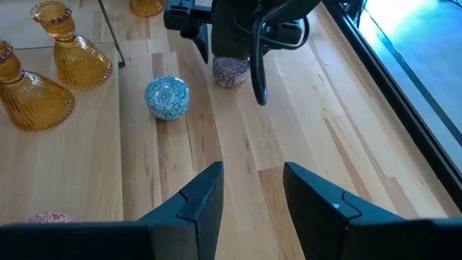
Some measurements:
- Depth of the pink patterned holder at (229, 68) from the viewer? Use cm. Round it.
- around 37cm
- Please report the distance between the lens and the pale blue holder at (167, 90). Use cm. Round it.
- around 33cm
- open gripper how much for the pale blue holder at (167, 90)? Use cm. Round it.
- around 6cm
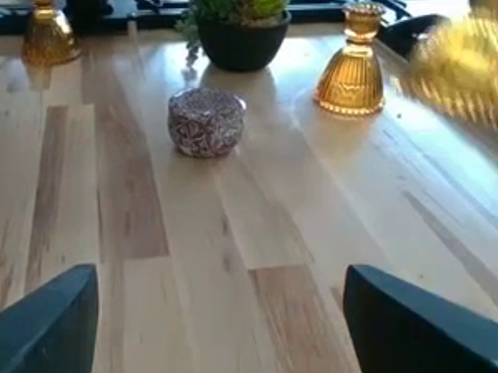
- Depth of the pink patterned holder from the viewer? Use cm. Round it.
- around 42cm
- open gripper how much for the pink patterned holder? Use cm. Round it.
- around 6cm
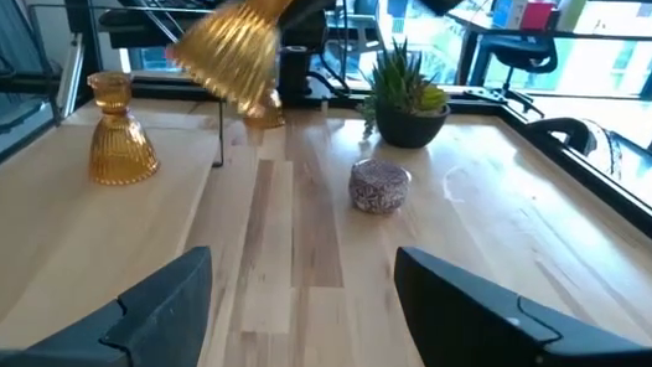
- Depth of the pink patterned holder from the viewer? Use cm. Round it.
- around 41cm
